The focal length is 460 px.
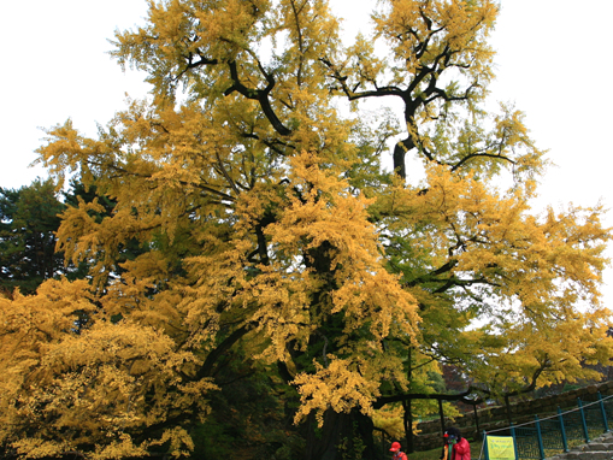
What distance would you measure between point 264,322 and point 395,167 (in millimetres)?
8007

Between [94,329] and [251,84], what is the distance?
8.37 meters

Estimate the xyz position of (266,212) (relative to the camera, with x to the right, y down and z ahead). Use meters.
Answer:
(-1.18, -0.50, 13.50)

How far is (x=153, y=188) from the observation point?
464 inches

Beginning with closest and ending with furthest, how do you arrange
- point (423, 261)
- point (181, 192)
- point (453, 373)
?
point (181, 192)
point (423, 261)
point (453, 373)

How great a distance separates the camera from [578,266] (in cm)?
978

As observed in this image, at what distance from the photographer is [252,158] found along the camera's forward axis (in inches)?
528

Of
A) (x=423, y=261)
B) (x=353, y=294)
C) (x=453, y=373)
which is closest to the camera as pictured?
(x=353, y=294)

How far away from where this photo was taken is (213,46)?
487 inches

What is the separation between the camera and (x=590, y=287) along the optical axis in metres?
9.95

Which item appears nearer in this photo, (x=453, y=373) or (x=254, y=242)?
(x=254, y=242)

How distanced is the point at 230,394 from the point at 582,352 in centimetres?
1227

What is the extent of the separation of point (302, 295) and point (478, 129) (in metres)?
9.64

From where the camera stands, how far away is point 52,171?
11.4m

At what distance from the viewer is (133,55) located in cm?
1338

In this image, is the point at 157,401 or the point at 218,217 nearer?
the point at 157,401

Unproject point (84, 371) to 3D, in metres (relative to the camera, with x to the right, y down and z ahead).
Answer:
(-4.43, 2.83, 9.00)

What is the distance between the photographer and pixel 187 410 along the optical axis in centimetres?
1105

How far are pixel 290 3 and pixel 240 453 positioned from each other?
51.4 ft

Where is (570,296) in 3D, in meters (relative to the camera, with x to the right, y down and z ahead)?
(5.88, 1.50, 10.23)

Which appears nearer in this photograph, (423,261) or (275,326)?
(275,326)

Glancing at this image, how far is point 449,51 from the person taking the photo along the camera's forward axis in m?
15.5

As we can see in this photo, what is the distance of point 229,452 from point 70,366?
9.65 meters
